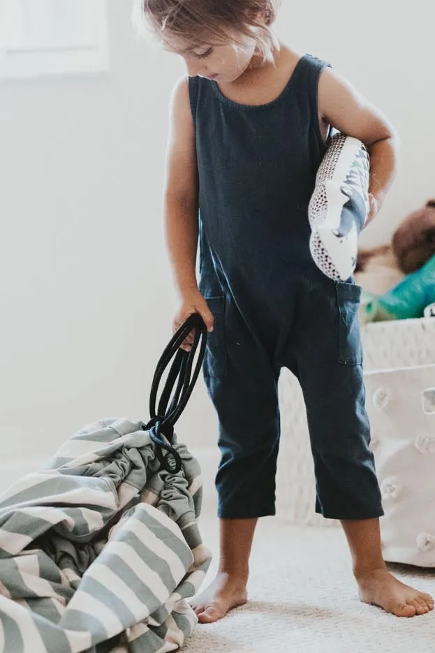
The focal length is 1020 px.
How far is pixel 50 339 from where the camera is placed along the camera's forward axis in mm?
1956

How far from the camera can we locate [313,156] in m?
1.26

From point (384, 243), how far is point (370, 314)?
275mm

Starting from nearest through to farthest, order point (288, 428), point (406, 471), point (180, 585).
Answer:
point (180, 585)
point (406, 471)
point (288, 428)

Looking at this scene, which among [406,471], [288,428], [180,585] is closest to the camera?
[180,585]

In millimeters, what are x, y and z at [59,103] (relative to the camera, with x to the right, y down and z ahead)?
(-295, -417, 1919)

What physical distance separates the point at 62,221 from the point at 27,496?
0.90m

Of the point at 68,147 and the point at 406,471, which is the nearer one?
the point at 406,471

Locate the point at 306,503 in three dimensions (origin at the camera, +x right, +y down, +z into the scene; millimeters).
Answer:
(151, 302, 1734)

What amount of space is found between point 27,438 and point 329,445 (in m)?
0.86

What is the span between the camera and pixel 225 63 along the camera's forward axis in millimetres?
1182

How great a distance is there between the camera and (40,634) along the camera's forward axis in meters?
1.01

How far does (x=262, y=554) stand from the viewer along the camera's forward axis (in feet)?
5.13

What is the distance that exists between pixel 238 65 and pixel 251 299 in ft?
0.94

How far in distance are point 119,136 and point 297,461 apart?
70 cm

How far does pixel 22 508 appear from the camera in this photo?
1.11 meters

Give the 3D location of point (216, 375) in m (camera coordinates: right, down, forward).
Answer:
(0.00, 0.06, 1.31)

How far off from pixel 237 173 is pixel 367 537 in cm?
49

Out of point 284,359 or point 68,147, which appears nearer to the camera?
point 284,359

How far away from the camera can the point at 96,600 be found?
1.06 meters

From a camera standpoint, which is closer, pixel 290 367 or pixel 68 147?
pixel 290 367

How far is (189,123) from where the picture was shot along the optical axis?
131 cm

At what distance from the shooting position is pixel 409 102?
196 centimetres
